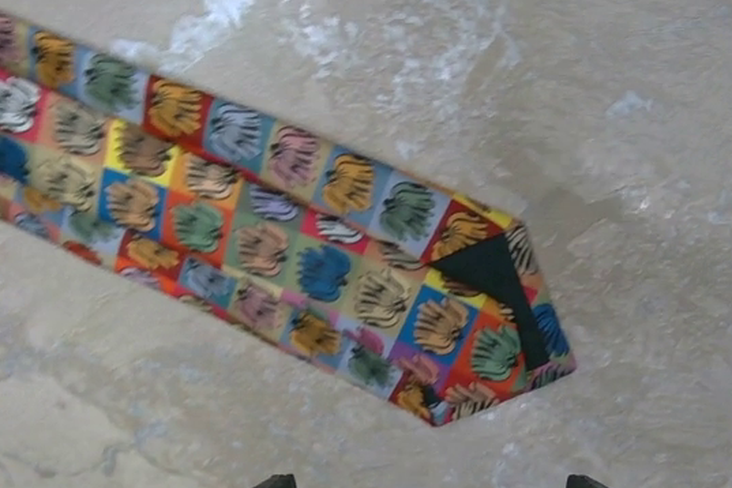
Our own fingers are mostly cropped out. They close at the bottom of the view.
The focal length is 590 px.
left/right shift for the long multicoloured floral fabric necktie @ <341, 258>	2.9 centimeters left
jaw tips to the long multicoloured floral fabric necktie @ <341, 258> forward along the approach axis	8.1 centimeters
